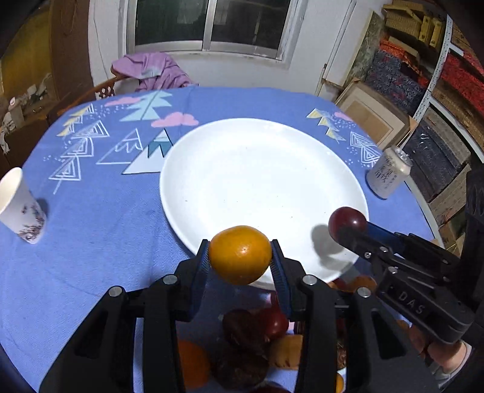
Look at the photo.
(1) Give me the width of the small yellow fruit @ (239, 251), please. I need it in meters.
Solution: Probably around 0.035 metres.
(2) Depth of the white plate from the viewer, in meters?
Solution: Roughly 0.245 metres.
